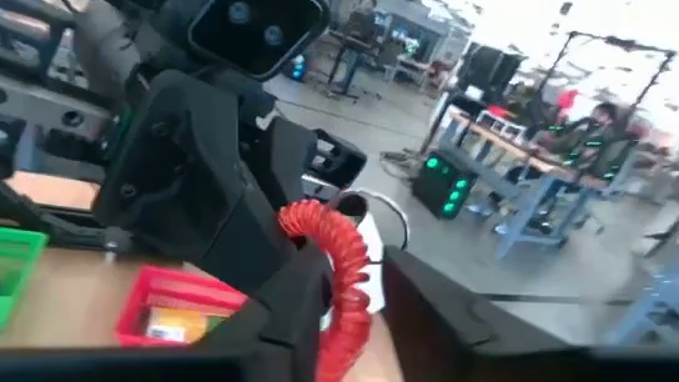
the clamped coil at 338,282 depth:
0.11 m
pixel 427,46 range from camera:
5.21 m
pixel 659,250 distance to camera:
4.85 m
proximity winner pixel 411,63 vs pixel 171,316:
pixel 171,316
